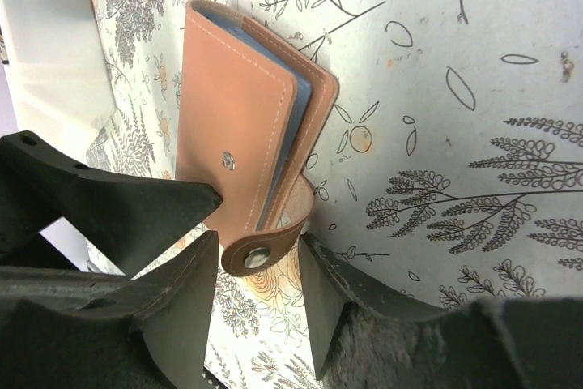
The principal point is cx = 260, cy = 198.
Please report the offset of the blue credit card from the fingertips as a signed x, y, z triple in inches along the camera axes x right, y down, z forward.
(0.6, -2.3, -1.0)
